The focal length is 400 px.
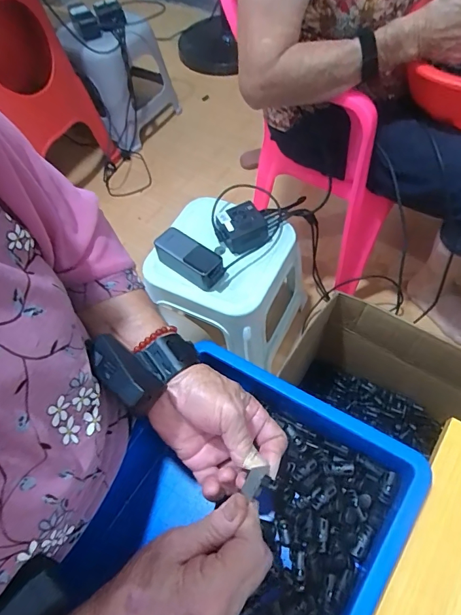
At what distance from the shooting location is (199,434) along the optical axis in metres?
0.351

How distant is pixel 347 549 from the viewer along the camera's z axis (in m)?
0.325

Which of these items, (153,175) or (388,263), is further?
(153,175)

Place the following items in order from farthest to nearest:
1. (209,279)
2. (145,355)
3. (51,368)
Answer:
1. (209,279)
2. (145,355)
3. (51,368)

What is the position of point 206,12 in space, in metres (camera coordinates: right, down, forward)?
(-0.109, -1.349, 1.890)

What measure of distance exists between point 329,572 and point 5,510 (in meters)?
0.252

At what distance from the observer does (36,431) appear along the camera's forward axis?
257 millimetres

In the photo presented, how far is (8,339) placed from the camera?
0.240m

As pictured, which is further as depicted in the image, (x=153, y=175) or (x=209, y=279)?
(x=153, y=175)

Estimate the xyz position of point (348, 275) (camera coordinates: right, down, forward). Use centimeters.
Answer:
(26.9, -7.3, 92.3)

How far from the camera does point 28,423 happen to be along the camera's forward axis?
252 millimetres

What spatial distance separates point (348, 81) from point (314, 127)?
11.6 centimetres

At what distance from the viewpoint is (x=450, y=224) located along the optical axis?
677mm

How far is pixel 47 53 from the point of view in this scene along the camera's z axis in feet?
3.387

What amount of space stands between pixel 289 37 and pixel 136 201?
0.806 metres

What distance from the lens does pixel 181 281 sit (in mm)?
757

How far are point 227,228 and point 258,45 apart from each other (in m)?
0.287

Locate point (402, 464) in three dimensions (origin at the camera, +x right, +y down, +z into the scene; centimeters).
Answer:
(14.4, 13.2, 33.3)

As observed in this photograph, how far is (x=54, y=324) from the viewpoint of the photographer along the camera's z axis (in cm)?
27.4

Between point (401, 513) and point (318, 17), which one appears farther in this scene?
point (318, 17)

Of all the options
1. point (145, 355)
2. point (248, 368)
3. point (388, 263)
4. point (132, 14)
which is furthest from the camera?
point (132, 14)

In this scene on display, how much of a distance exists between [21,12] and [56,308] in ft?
3.361

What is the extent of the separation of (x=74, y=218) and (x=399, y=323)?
19.92 inches
